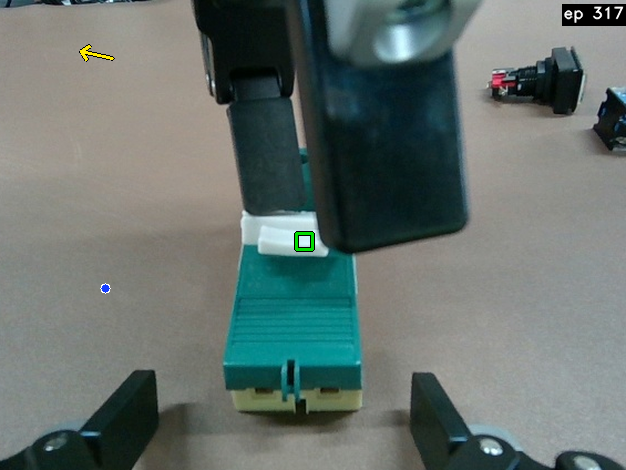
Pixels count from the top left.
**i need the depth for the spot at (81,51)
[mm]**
461 mm.

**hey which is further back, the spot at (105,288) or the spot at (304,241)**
The spot at (105,288).

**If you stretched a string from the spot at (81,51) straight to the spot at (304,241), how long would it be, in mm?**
445 mm.

